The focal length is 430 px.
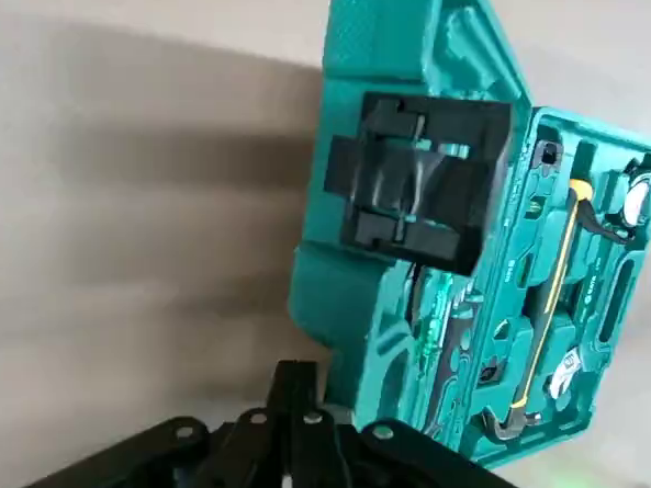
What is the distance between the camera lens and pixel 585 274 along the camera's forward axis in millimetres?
451

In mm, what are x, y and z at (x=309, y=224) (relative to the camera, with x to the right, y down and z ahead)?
(-7, -8, 167)

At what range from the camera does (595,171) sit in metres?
0.409

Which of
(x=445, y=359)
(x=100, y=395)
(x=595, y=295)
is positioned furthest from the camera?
(x=595, y=295)

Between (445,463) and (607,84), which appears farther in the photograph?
(607,84)

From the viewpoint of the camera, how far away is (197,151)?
0.797 ft

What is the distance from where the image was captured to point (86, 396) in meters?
0.249

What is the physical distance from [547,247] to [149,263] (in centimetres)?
34.7

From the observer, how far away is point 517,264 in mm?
382

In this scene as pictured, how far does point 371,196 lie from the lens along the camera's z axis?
0.144 metres

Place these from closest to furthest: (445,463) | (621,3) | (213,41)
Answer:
(445,463) < (213,41) < (621,3)

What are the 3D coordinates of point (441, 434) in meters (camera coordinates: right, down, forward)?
(0.102, 0.167, 0.371)

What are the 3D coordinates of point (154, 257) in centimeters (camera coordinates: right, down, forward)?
(-10.0, 0.8, 24.7)

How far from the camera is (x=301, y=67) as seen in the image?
0.850ft

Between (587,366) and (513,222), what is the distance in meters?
0.256

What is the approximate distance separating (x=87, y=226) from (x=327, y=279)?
0.148m

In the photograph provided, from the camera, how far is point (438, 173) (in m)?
0.137

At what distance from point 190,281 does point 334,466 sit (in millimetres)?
199

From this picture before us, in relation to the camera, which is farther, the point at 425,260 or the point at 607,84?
the point at 607,84

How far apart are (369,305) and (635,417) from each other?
0.769 metres

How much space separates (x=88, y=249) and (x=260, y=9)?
165 mm

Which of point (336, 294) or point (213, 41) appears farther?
point (213, 41)

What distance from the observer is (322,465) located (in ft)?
0.273
